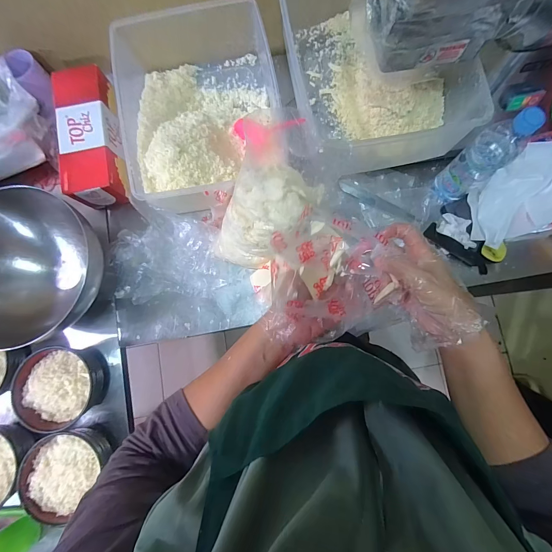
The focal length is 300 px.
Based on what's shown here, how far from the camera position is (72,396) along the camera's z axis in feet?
1.803

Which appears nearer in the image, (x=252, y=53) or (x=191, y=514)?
(x=191, y=514)

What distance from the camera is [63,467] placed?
53.4cm

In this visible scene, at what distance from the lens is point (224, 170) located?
55.9 centimetres

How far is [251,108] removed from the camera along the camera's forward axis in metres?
0.650

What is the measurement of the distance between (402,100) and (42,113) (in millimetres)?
711

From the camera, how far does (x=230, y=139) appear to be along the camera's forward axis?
586 millimetres

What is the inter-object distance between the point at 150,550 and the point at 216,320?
1.424ft

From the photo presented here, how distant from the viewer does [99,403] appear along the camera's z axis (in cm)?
59.7

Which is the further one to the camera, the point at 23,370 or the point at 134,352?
the point at 134,352

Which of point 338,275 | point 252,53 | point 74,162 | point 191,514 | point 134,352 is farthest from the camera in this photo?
point 134,352

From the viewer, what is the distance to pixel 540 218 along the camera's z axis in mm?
533

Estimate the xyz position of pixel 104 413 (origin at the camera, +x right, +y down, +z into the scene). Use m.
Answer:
(-0.337, 0.270, 0.606)

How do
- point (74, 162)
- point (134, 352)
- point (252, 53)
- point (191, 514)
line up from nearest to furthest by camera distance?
point (191, 514)
point (74, 162)
point (252, 53)
point (134, 352)

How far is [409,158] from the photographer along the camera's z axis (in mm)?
556

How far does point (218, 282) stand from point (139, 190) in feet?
0.729

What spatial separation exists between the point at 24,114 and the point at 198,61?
0.372 metres

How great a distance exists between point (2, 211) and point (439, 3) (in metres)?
0.726

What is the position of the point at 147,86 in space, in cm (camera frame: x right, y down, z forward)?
(-27.7, -41.2, 64.4)

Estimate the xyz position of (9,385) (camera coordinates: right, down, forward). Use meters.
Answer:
(-0.480, 0.196, 0.558)

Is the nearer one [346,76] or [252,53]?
[346,76]

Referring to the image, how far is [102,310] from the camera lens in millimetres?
624

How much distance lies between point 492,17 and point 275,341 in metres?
0.500
